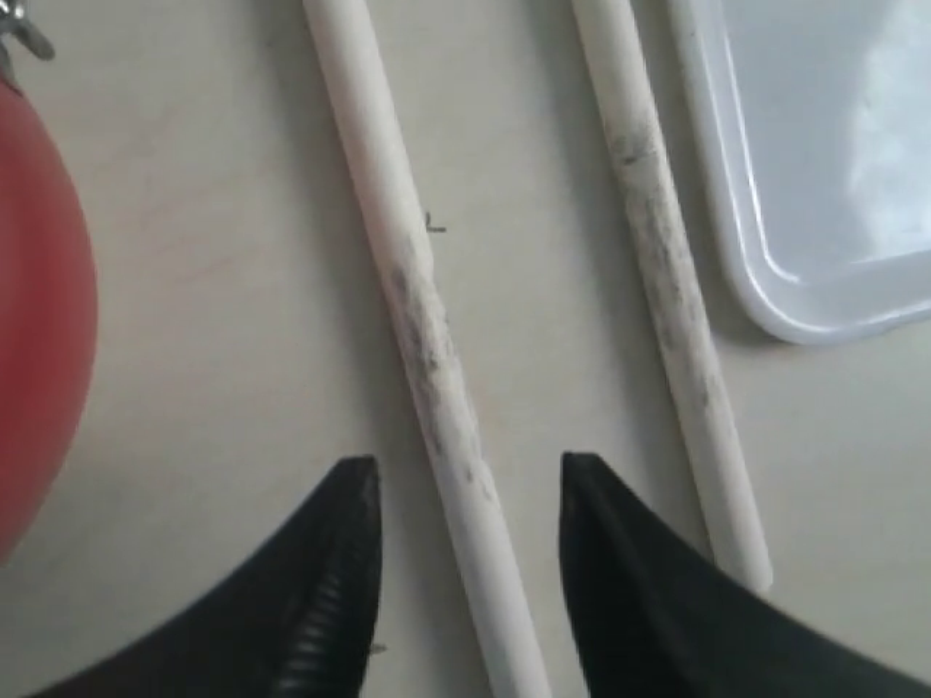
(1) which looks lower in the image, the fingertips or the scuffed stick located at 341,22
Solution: the fingertips
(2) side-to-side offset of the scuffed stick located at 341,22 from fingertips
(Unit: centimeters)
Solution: 3.0 left
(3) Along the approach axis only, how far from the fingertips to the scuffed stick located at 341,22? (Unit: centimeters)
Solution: 8.2
